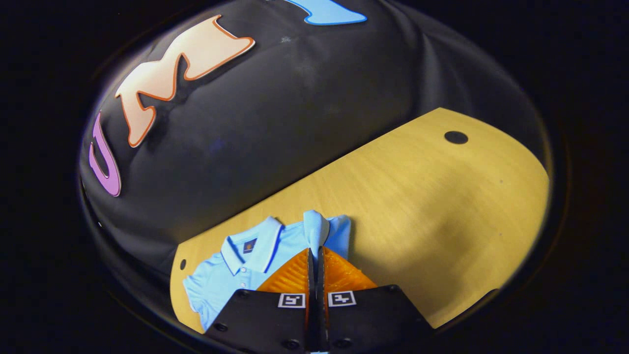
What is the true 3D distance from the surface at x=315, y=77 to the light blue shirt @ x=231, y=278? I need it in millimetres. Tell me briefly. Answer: Somewhere around 455 millimetres.
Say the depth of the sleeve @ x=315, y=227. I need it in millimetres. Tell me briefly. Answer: Close to 156 millimetres.
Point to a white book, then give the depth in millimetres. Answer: This image doesn't seem to have a white book in it.
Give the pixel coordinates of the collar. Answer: x=250, y=248
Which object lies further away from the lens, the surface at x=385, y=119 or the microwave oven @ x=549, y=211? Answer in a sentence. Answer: I'd need a view that shows the microwave oven, and this one doesn't.
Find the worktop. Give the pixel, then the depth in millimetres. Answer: x=432, y=196, 175 millimetres
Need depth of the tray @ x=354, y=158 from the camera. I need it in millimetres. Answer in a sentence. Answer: No tray in view, so I can't say.
